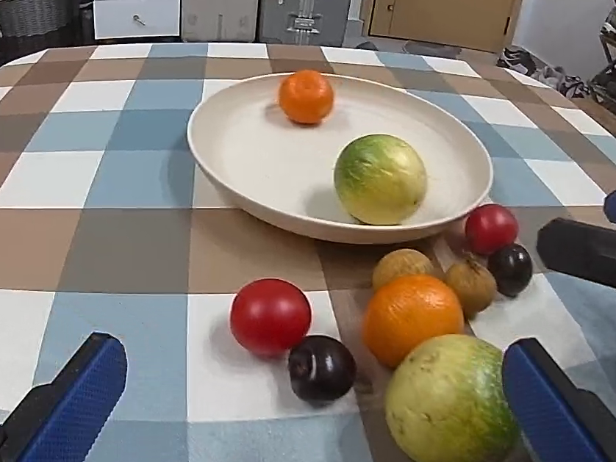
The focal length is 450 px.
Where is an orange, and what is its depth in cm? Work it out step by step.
Position in the image: (417, 308)
Endpoints: (363, 339), (453, 292)
Size in the image = sqrt((453 - 363)^2 + (339 - 292)^2) = 102 px
True size ≈ 4.5 cm
Depth = focal length * true size / size in the image = 450 * 4.5 / 102 = 19.9 cm
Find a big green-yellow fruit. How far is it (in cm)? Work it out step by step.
Position in the image: (381, 179)
Endpoints: (334, 179), (426, 179)
Size in the image = 426 - 334 = 92 px
True size ≈ 5.3 cm
Depth = focal length * true size / size in the image = 450 * 5.3 / 92 = 25.9 cm
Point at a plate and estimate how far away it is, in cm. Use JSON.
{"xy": [270, 166], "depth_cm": 32.8}
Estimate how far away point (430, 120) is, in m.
0.392
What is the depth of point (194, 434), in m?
0.163
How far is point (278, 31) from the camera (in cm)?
195.8
